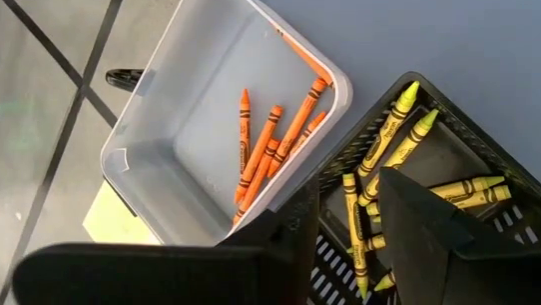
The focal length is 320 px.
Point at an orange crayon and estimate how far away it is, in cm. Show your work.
Location: (275, 111)
Opposite edges: (235, 202), (278, 106)
Size in pixels = √((278 - 235)² + (202 - 106)²) = 105 px
Physical size ≈ 9.1 cm
Distance = focal length · physical size / size in pixels = 320 · 9.1 / 105 = 27.7 cm
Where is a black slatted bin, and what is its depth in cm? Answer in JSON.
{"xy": [458, 154], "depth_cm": 21.2}
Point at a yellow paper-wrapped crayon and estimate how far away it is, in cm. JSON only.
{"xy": [349, 178], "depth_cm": 23.8}
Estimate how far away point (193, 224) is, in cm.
26.9
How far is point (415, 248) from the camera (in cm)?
7.5
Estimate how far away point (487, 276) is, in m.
0.050
